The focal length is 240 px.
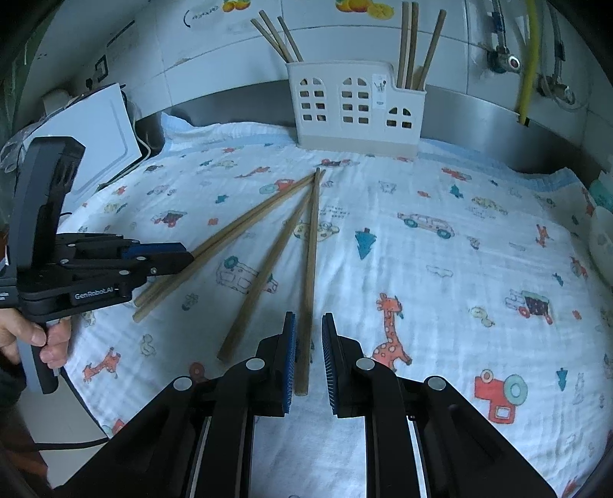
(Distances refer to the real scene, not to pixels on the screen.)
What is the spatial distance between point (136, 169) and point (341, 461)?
2.068 ft

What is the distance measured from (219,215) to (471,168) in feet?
1.19

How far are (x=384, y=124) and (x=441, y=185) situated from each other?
4.58 inches

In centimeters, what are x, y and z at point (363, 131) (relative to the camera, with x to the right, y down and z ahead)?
(8.2, -18.3, 29.1)

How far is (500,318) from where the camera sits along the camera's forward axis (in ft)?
0.40

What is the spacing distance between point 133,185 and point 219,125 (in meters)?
0.21

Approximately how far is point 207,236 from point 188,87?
18.35 inches

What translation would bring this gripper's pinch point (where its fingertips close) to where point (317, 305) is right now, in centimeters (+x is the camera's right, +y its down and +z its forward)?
(0.6, -0.8, 2.1)

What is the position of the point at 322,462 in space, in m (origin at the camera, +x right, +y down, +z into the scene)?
(0.008, 0.099, 0.084)

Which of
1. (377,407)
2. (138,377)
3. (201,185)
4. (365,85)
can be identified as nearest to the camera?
(377,407)

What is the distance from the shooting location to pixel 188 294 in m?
0.17

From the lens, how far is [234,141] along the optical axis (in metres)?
0.40

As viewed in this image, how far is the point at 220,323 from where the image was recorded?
146 mm

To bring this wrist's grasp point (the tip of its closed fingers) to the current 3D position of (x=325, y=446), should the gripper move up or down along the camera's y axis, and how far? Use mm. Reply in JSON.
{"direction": "down", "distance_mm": 56}

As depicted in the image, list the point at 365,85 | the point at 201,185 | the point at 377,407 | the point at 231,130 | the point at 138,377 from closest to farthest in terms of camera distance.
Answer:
the point at 377,407 < the point at 138,377 < the point at 365,85 < the point at 201,185 < the point at 231,130

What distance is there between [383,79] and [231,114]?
1.093 feet

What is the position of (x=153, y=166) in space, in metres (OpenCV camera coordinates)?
(-0.327, -0.203, 0.401)

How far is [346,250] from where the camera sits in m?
0.18

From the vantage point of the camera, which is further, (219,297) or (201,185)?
(201,185)

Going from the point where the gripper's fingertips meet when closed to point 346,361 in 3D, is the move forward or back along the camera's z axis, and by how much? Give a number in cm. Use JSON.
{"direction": "back", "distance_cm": 4.6}

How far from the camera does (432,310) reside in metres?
0.14

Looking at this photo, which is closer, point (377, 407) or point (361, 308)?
point (377, 407)

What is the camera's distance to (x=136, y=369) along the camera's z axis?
12.1cm

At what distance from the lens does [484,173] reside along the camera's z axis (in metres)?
0.27

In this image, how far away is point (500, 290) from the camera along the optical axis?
0.14 metres

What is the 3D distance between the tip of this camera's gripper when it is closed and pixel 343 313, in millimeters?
27

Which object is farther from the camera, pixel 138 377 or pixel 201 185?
pixel 201 185
